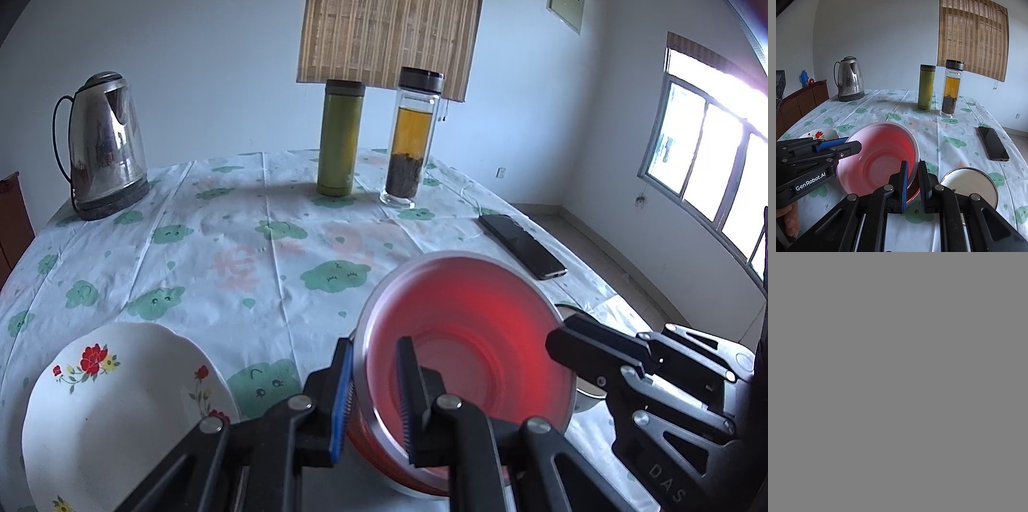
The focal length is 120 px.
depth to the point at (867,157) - 18.0 cm
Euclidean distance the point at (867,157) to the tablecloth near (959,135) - 27.7 cm
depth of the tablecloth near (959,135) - 33.3 cm
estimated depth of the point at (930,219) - 14.2 cm
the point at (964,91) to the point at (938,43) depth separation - 23.7 cm
